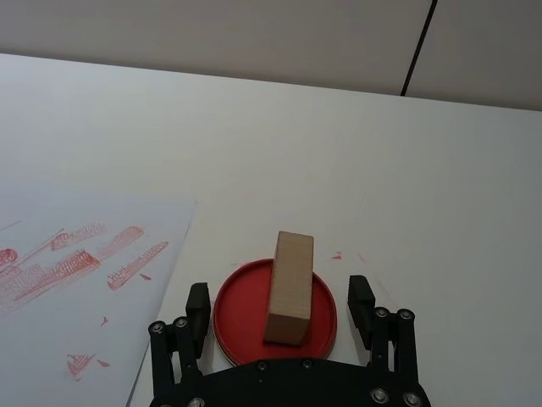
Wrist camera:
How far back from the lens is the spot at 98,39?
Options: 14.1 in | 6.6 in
14.1 in

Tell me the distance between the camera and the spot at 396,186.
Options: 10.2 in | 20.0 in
10.2 in

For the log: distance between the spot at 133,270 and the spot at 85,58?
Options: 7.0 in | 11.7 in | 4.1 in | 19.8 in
11.7 in

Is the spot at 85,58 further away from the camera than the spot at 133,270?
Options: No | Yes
Yes

